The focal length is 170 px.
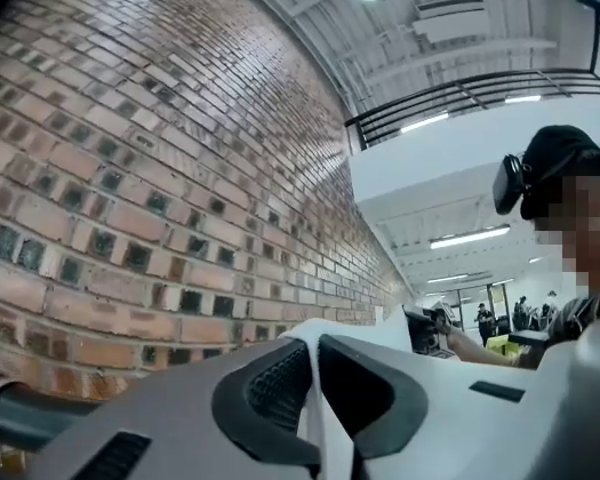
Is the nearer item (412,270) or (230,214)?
(230,214)

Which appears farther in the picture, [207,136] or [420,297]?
[420,297]

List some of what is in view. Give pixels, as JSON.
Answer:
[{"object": "cloth", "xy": [317, 418]}]

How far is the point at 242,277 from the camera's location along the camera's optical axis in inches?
17.32

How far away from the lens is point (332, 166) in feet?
3.980

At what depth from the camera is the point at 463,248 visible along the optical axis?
3.062 meters

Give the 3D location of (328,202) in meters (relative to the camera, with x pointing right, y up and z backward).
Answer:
(0.166, 0.220, -0.995)

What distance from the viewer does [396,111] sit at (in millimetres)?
1778

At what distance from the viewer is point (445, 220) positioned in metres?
2.241

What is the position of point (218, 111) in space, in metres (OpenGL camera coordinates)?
(-0.274, 0.432, -0.484)

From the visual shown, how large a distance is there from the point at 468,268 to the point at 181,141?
259.85 inches

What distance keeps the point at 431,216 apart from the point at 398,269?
124.9cm

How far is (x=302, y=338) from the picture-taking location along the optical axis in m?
0.095

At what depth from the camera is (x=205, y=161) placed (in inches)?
16.60

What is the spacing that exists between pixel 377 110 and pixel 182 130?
98.32 inches

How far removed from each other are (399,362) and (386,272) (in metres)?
2.249

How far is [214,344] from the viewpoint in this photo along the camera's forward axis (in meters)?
0.328
